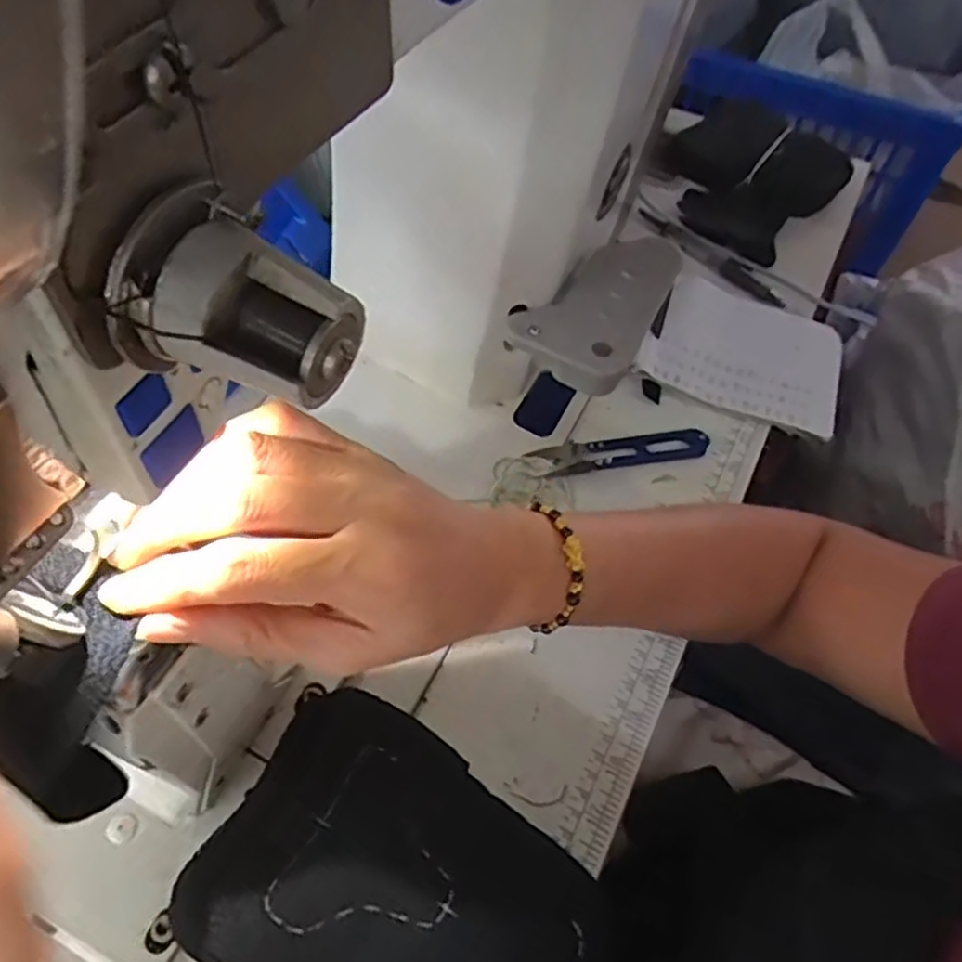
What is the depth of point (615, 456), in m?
0.464
